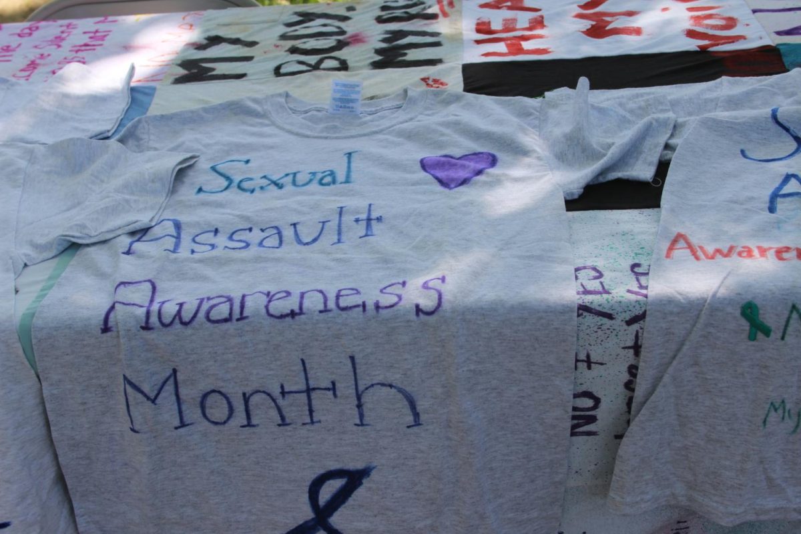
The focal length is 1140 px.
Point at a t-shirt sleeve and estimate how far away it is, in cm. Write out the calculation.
Location: (89, 195)
Endpoints: (17, 221), (195, 156)
Span in the image = √((195 - 17)² + (221 - 156)²) = 189 px
Physical span ≈ 19.0 cm
Distance from the camera = focal length · physical span / span in the image = 1140 · 19.0 / 189 = 114.6 cm
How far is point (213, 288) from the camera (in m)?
1.019
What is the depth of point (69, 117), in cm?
129.9
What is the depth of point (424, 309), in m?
0.989
